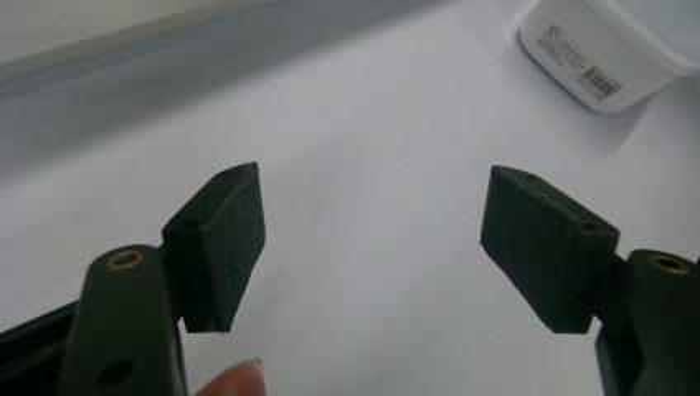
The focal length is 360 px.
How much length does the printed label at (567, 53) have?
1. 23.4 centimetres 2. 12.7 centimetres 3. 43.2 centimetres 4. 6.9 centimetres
4. 6.9 centimetres
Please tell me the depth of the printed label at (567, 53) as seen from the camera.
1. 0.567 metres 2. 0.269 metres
2. 0.269 metres
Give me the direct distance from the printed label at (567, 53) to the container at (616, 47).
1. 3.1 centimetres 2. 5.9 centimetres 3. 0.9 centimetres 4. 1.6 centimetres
1. 3.1 centimetres
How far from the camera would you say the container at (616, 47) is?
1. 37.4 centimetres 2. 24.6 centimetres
2. 24.6 centimetres
